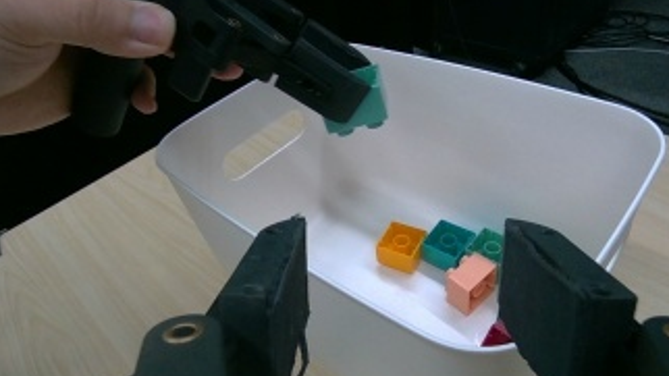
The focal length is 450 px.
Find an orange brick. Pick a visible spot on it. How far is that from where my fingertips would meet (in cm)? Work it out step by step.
Where the fingertips would meet: at (400, 248), depth ≈ 11.2 cm
Orange brick: at (402, 246), depth ≈ 36.1 cm
Forward = object depth − fingertip depth = 36.1 − 11.2 = 24.9 cm
Right of the fingertips ≈ 2.1 cm
Down from the fingertips ≈ 1.3 cm
Total distance = √(forward² + right² + down²) = √(24.9² + 2.1² + 1.3²) = 25.0 cm
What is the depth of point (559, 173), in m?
0.295
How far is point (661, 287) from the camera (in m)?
0.330
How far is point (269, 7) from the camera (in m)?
0.225
